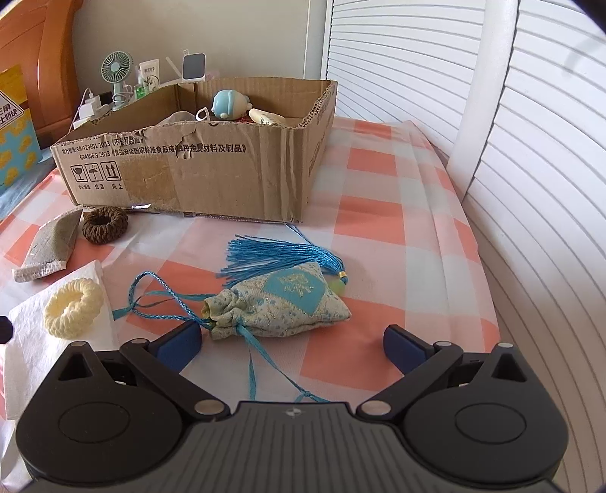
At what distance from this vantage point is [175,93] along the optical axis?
1.179 feet

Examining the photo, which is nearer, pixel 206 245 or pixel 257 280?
pixel 257 280

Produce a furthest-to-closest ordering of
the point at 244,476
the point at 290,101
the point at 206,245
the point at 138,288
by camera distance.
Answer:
the point at 290,101 → the point at 206,245 → the point at 138,288 → the point at 244,476

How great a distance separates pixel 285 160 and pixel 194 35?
3.034ft

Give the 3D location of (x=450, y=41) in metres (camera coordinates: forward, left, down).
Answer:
(0.280, -0.236, -0.331)

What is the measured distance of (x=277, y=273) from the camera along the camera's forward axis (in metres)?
0.154

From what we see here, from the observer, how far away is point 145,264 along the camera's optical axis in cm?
18.5

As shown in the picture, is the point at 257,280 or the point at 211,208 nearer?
the point at 257,280

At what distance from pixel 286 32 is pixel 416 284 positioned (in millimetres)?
986

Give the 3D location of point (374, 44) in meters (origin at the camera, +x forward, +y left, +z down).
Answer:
(0.487, -0.185, -0.491)

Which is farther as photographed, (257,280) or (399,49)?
(399,49)

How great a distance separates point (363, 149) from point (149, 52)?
2.932 feet

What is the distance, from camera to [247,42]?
2.448 ft

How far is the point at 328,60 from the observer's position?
775 mm

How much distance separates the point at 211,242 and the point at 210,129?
0.082m

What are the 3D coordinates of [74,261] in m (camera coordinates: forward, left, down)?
(0.184, 0.182, 0.001)

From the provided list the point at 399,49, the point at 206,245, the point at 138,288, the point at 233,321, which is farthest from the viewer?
the point at 399,49

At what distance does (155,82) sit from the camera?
569mm

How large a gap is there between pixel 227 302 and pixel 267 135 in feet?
0.326

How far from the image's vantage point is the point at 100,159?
18.7cm

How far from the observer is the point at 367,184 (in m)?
0.261

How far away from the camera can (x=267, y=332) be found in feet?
0.454

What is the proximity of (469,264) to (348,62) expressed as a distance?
72.1cm
